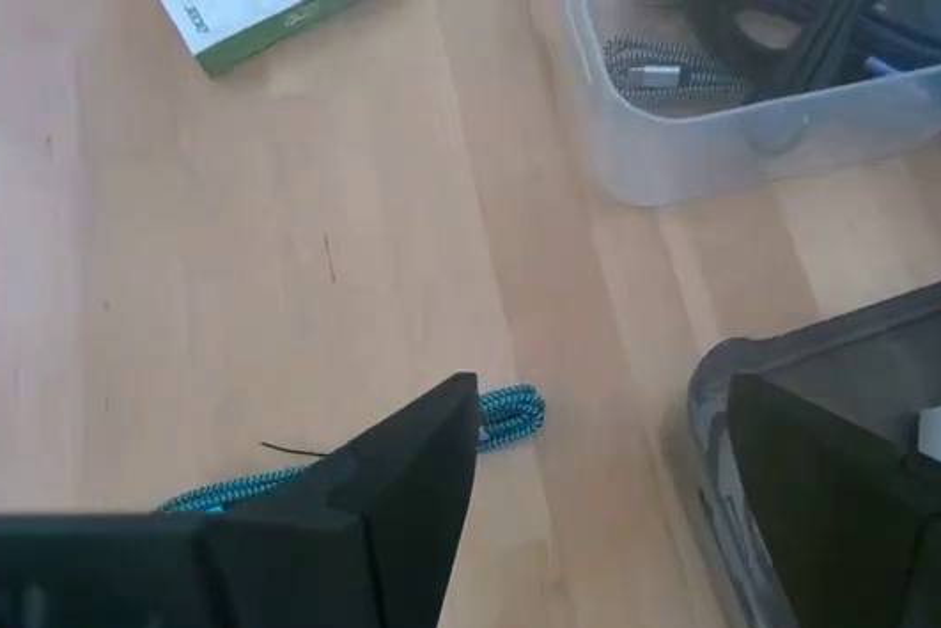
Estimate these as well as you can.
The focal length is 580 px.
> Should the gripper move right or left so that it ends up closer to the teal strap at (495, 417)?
left
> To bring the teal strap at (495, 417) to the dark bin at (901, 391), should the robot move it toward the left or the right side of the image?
right
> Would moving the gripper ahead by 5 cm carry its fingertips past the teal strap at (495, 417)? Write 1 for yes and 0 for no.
0
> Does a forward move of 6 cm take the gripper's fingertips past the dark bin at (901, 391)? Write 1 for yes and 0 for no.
0
